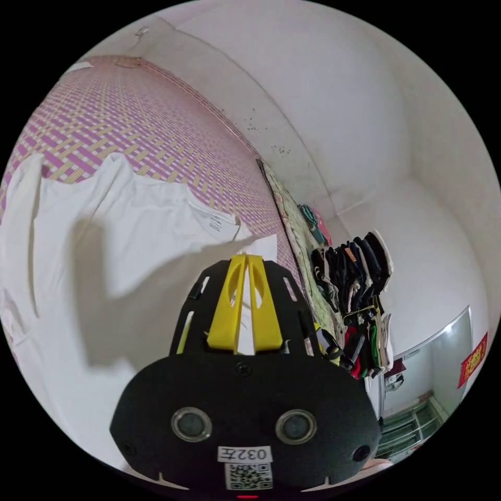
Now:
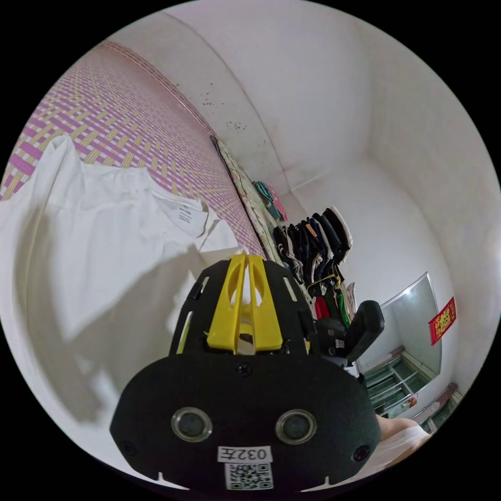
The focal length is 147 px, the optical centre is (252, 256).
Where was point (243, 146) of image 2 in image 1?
[288, 169]
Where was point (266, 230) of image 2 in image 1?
[304, 252]
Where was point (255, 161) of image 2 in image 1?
[300, 184]
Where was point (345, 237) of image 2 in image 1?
[385, 263]
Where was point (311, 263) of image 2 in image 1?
[348, 290]
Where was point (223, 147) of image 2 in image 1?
[268, 170]
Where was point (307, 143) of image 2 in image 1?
[350, 165]
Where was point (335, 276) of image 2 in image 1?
[374, 308]
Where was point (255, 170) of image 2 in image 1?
[300, 194]
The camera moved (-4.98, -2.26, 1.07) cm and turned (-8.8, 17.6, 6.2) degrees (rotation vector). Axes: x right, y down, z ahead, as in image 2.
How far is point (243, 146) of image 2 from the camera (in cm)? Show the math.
Same point in image 1: (288, 169)
Lens distortion: too large to triangulate
Estimated depth ≈ 137.4 cm
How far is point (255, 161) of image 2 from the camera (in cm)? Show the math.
Same point in image 1: (300, 184)
Lens distortion: too large to triangulate
Estimated depth ≈ 160.3 cm
